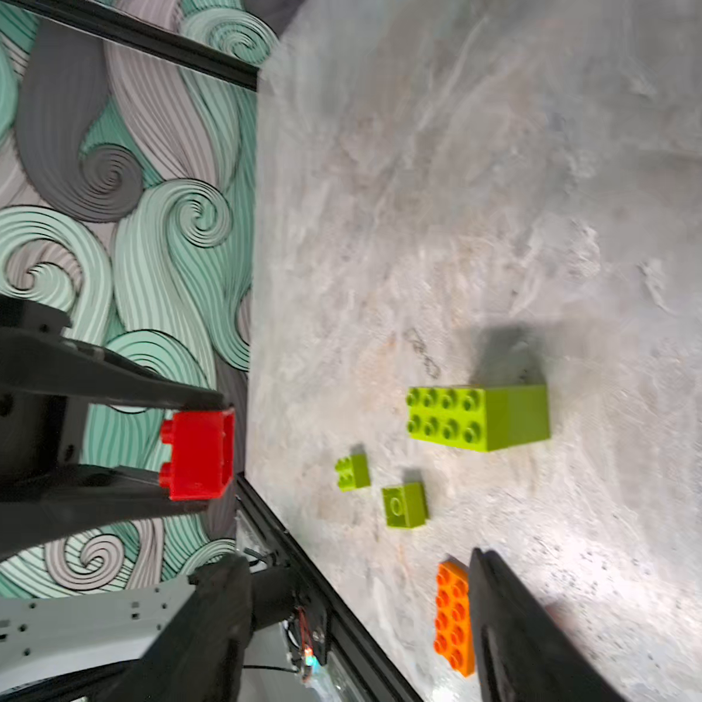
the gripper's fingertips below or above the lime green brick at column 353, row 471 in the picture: Below.
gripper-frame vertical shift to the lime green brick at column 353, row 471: Down 18.9 cm.
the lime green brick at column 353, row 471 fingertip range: 30.2 cm.
